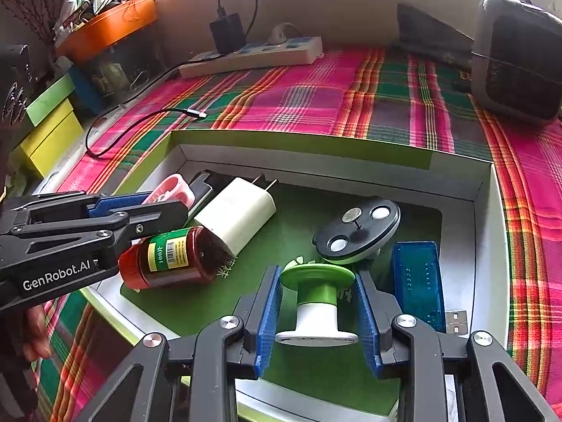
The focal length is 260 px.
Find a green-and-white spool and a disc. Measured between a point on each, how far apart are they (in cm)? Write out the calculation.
Green-and-white spool: pixel (316, 304), depth ≈ 9.9 cm
Disc: pixel (358, 229), depth ≈ 12.4 cm
Gap across the image ≈ 3.4 cm
Depth gap = 12.4 - 9.9 = 2.5 cm
Straight-line distance = sqrt(gap across the image^2 + depth gap^2) = sqrt(3.4^2 + 2.5^2) = 4.2 cm
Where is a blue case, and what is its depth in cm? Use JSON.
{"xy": [417, 278], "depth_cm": 10.9}
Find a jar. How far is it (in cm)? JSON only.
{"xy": [168, 257], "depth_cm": 11.4}
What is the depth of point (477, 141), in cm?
19.2
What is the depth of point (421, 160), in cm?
13.6
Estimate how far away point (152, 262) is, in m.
0.11
